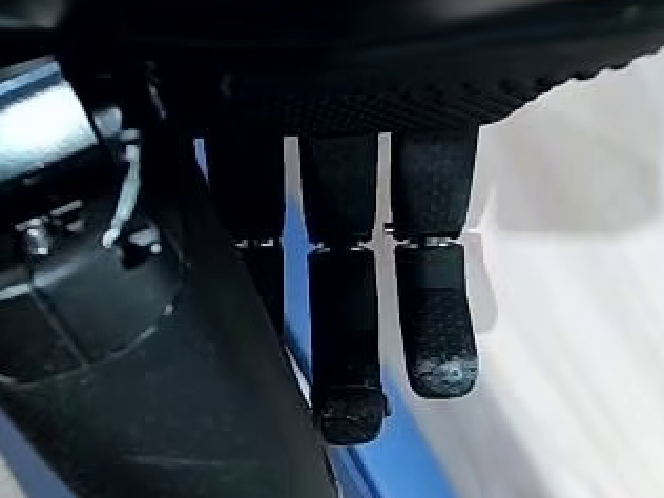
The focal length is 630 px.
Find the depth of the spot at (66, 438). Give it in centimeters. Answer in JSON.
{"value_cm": 6.4}
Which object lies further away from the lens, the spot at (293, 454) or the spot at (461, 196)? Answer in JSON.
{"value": "spot at (461, 196)"}
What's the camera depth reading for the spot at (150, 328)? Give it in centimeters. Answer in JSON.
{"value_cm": 6.1}
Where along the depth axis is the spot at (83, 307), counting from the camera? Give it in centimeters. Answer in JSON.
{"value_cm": 5.7}
